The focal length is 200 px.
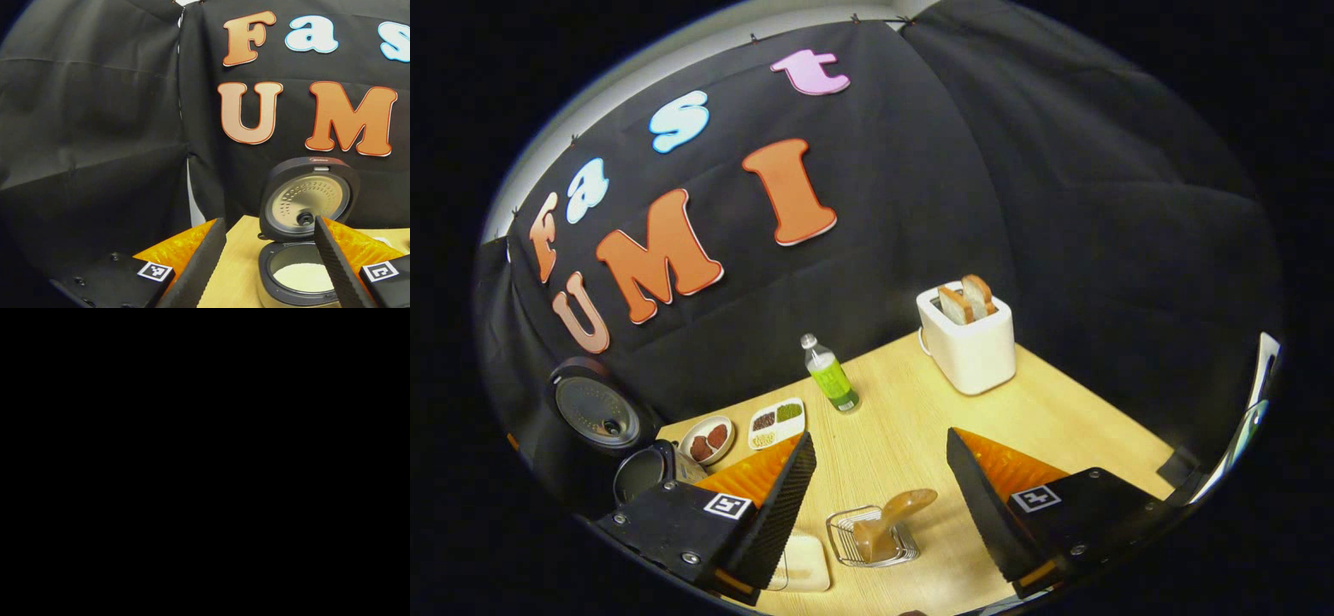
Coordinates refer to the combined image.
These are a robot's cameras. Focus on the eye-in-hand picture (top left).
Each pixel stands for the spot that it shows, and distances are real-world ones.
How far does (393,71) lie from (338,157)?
490 millimetres

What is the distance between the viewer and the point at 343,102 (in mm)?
585

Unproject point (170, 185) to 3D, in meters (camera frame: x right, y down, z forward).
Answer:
(-0.190, 0.191, 1.040)

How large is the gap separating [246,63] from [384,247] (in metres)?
0.919

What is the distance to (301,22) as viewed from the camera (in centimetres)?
60.3

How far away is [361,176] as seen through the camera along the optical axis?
0.602 m

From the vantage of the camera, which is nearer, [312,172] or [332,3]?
[312,172]

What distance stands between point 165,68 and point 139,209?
31.30 inches

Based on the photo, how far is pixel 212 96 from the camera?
38.99 inches

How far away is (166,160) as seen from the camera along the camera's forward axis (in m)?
0.984

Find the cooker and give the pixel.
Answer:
(298,297)

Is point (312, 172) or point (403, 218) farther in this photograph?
point (403, 218)

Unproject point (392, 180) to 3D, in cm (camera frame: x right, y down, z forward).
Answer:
(75.1, 15.5, 52.0)

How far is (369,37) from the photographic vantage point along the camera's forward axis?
44.5cm

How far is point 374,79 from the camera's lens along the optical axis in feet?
1.607

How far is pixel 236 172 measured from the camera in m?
1.018

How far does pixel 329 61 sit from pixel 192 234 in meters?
0.832

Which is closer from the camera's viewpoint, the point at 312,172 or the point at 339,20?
the point at 312,172
